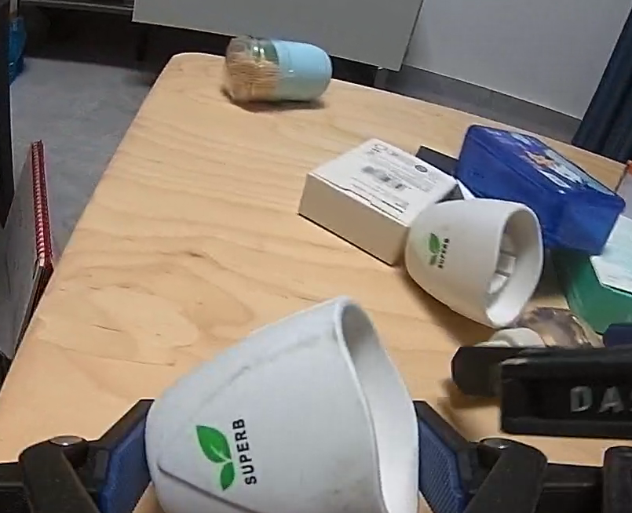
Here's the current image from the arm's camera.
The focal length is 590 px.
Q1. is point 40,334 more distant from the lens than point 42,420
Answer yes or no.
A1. yes

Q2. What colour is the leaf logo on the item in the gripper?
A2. The leaf logo is green.

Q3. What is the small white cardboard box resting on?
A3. It's resting on the wooden table.

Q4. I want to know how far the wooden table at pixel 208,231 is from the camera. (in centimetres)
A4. 27.1

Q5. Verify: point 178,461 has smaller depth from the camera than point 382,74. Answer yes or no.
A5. yes

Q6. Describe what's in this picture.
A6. A gripper holds a white cup-like item over a wooden table with a toothpick jar, boxes and another white cup-like item on it.

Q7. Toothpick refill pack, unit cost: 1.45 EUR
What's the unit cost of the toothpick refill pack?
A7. 1.45 EUR

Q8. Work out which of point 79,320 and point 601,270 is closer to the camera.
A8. point 79,320

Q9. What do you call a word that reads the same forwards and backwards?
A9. A palindrome

